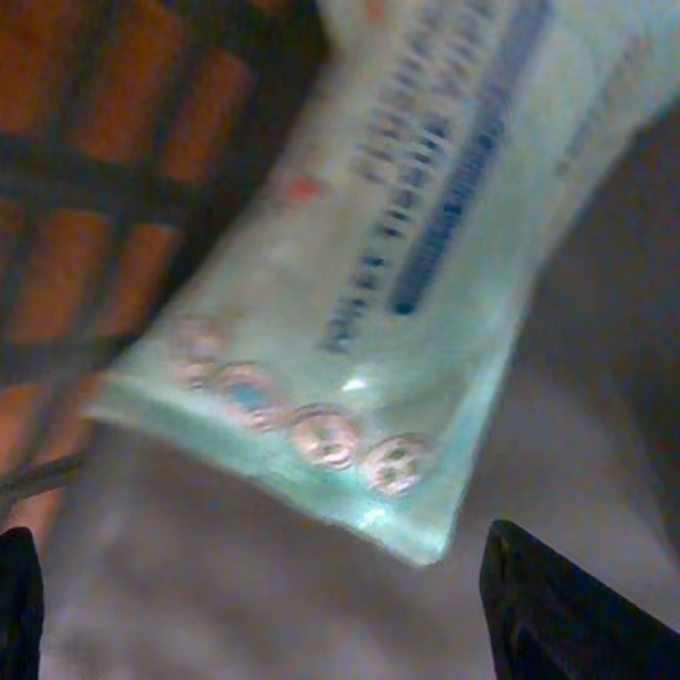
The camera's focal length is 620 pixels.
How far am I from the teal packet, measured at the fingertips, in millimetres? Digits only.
33
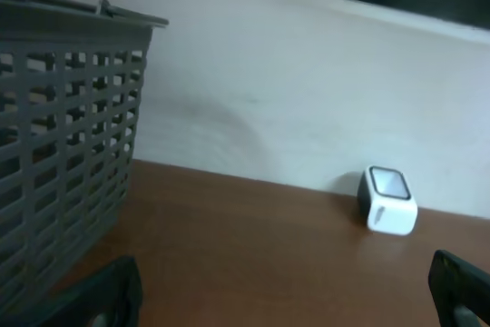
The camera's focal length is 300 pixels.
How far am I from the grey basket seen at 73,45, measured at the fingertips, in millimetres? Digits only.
244
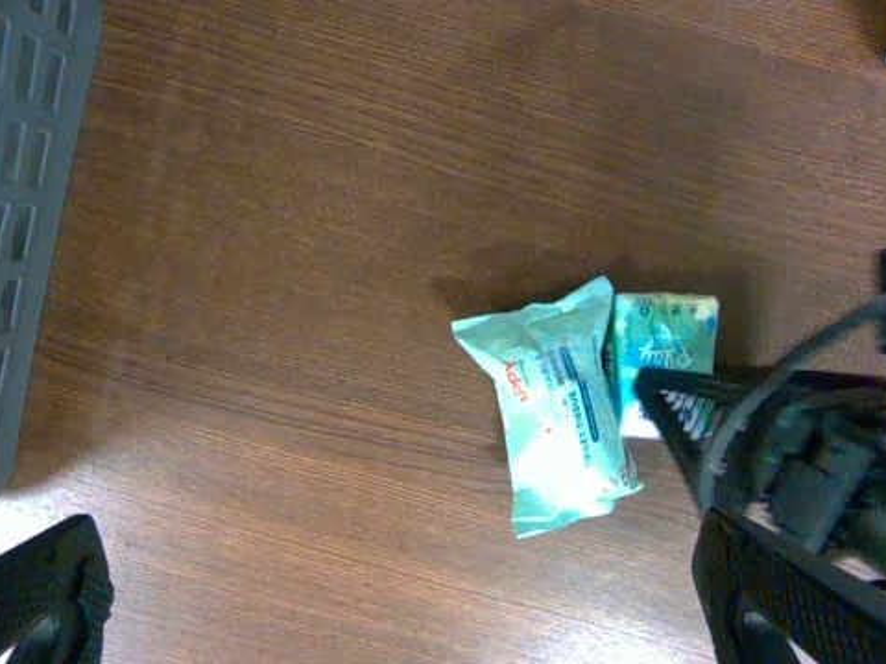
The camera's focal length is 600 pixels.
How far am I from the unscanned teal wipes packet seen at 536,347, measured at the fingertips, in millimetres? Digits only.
224
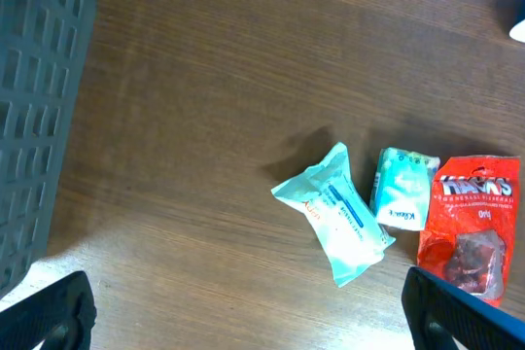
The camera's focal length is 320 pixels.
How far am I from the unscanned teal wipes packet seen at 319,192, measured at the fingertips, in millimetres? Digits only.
219
